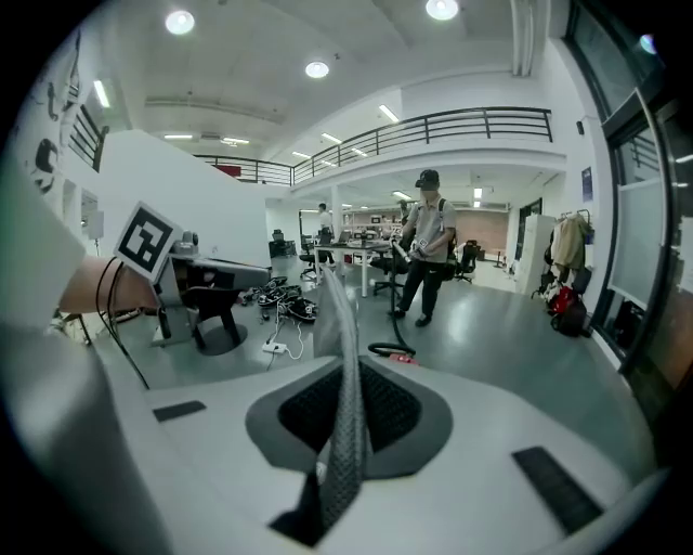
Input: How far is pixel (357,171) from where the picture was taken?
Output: Around 154.8 inches.
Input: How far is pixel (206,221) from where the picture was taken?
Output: Around 101.4 inches.
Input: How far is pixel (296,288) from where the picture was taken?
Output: Around 104.5 inches.
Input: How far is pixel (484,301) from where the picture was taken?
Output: Around 86.6 inches.
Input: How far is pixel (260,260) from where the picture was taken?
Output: Around 162.0 inches.
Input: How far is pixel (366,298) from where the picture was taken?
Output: Around 97.0 inches.
